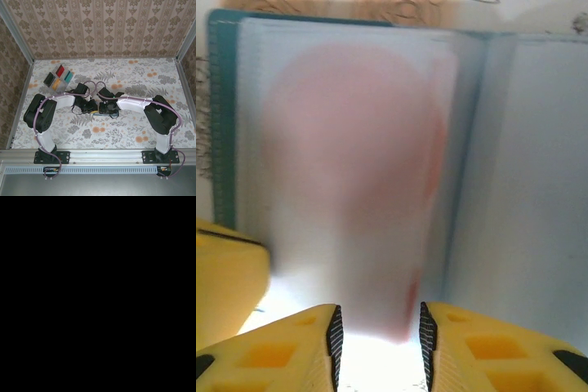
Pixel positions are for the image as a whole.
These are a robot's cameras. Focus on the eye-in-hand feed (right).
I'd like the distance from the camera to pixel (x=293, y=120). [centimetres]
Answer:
Around 9.1 centimetres
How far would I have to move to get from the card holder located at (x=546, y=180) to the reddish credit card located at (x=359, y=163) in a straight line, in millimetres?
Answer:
Around 50 millimetres
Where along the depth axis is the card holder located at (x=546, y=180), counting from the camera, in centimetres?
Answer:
Around 8.2 centimetres
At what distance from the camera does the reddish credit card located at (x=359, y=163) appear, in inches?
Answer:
Around 3.6 inches
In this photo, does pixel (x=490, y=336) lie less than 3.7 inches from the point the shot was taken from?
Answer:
Yes
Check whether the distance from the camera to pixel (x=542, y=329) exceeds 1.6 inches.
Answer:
Yes
